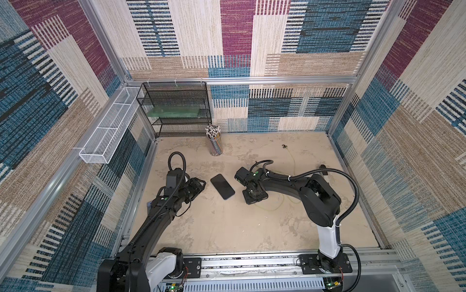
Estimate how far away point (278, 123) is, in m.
1.221
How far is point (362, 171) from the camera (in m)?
0.975
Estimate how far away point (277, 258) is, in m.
0.788
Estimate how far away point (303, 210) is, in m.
0.897
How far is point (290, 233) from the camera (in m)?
0.837
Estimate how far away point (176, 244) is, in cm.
81.1
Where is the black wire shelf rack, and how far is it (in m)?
(172, 108), 1.075 m
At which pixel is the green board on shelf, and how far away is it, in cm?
(160, 111), 99.6 cm
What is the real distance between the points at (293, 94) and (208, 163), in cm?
63.6
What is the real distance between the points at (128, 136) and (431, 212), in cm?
132.9
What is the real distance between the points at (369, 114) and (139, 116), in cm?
124.5
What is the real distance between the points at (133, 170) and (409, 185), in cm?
127.8
